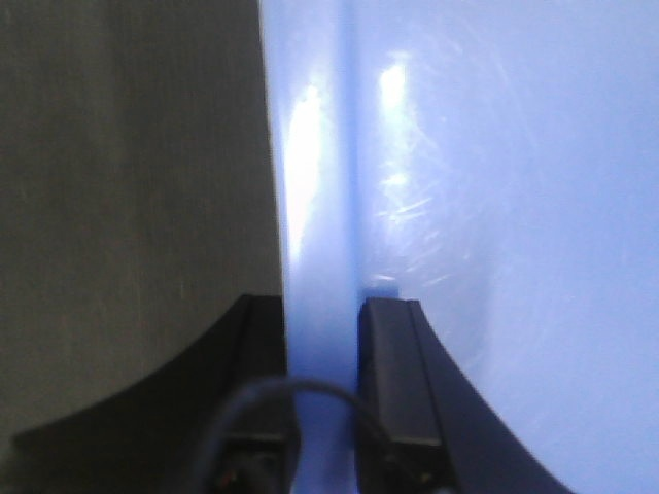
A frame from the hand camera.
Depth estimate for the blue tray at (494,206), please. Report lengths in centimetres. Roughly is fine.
15 centimetres from the camera.
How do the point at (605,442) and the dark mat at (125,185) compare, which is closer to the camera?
I'd say the point at (605,442).
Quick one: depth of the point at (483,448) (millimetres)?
Around 66 millimetres.
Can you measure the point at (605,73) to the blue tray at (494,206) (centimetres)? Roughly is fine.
I'd say 5 centimetres.
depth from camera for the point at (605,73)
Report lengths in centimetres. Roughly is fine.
Around 14 centimetres.
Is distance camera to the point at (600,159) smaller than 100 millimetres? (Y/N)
N
